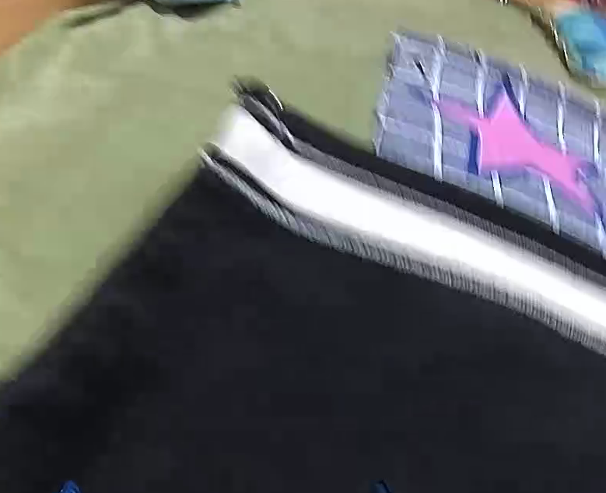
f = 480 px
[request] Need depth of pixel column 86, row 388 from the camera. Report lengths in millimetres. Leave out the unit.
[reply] 135
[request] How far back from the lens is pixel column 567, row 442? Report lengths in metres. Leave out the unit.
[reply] 0.152
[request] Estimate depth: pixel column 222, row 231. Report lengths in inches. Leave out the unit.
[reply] 7.4
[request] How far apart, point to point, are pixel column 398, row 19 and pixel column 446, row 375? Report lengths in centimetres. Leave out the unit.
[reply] 59.5
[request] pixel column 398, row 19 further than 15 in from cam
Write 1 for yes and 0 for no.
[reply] 1
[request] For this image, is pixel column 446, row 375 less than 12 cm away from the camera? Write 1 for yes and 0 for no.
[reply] 0
